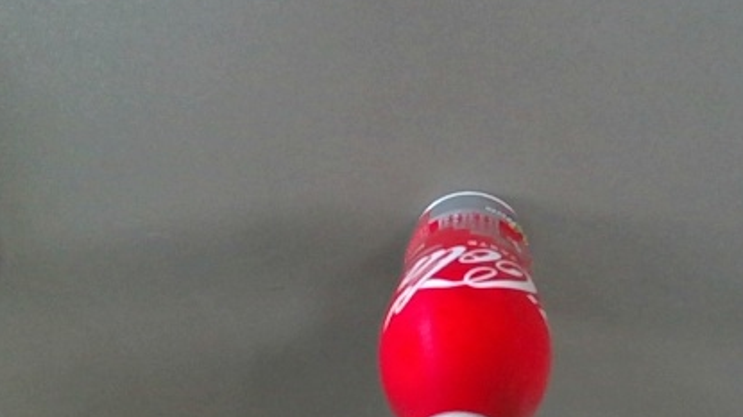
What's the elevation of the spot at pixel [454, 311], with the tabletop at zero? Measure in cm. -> Around 12.6 cm.
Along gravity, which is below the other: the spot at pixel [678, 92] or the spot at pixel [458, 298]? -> The spot at pixel [678, 92].
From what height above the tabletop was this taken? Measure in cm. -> Around 28.8 cm.
